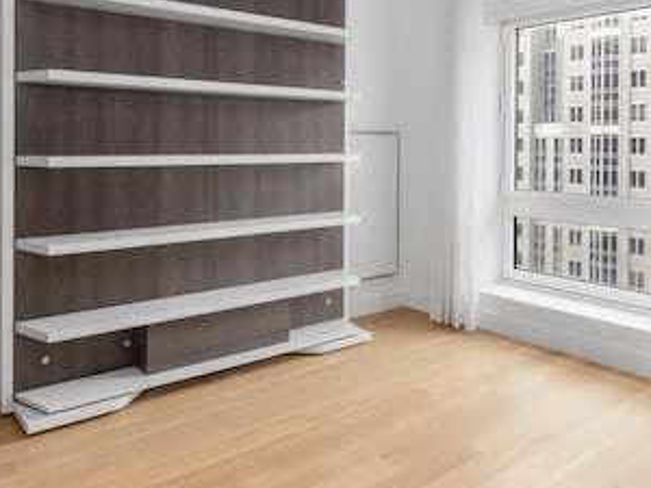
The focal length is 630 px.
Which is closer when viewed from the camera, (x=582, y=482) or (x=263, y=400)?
(x=582, y=482)

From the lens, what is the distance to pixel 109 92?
304cm

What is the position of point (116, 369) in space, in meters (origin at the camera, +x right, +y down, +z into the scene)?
(-0.98, 0.58, 3.25)

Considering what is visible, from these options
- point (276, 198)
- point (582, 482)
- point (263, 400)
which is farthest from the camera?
point (276, 198)

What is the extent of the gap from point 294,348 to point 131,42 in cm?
178

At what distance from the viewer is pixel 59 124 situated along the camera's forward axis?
2.92m

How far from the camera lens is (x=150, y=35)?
3112 millimetres

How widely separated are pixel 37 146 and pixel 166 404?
1.27m

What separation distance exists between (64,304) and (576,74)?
2.96 metres

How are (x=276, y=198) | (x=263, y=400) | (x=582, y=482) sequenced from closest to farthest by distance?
1. (x=582, y=482)
2. (x=263, y=400)
3. (x=276, y=198)

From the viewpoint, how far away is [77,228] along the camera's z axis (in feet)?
9.97

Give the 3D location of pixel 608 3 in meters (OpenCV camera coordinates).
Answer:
(1.52, -1.29, 3.10)

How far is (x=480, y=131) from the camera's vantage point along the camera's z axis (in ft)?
12.7

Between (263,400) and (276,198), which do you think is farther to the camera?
(276,198)

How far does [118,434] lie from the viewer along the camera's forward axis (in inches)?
108

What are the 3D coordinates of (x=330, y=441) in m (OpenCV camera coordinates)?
(0.04, 0.76, 2.61)

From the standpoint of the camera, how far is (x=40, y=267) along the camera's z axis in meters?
2.96

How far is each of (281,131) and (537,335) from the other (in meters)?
1.91

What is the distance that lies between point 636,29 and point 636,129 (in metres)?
0.55

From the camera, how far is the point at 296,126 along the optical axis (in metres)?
3.68

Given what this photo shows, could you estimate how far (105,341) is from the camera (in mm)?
3217

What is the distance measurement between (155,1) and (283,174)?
123cm
